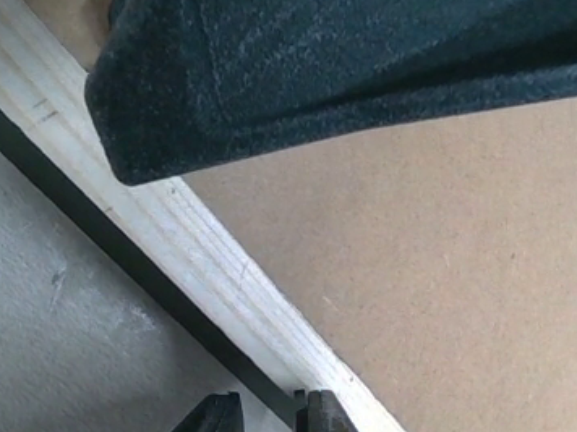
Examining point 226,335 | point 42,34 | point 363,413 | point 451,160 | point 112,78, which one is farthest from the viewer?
point 451,160

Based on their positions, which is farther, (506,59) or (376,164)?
(376,164)

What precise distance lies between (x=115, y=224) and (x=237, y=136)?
0.05m

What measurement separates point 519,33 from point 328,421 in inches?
2.79

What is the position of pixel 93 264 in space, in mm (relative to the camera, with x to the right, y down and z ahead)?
(-38, 10, 137)

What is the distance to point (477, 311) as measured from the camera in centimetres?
19.4

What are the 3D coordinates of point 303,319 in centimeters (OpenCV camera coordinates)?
(0.3, 2.2, 14.4)

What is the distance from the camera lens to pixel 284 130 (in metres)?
0.08

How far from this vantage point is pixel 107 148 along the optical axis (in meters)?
0.08

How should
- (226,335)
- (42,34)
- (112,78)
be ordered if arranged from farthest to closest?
(226,335)
(42,34)
(112,78)

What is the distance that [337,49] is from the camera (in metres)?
0.07

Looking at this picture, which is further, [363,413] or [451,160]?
[451,160]

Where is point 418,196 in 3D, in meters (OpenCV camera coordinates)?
(0.033, -0.005, 0.178)

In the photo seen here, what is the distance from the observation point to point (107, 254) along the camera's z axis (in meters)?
0.14

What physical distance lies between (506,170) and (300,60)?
0.14 m

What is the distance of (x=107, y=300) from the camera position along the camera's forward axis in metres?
0.14

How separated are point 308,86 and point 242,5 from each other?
0.01 meters

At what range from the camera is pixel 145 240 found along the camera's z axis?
0.12 meters

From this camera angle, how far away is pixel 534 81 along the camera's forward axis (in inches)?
2.89

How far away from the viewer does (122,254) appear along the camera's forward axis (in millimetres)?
136

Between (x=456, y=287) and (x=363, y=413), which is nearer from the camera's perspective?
(x=363, y=413)
